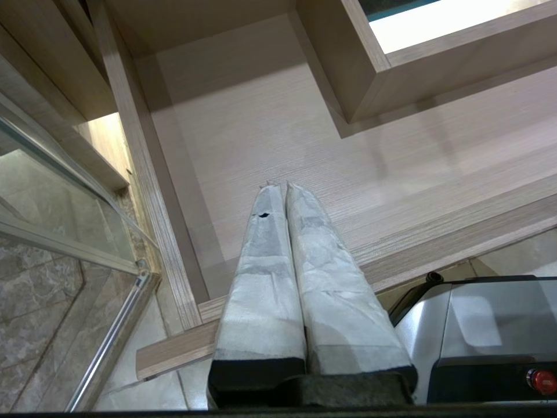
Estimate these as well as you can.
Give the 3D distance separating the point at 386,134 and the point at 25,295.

Around 67.3 centimetres.

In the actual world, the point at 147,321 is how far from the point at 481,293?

Around 54.5 centimetres.

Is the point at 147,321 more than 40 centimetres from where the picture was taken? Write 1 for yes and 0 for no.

1

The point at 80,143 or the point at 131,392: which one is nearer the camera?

The point at 80,143.

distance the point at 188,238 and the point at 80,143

Around 22.0 centimetres.

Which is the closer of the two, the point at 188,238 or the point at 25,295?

The point at 188,238.

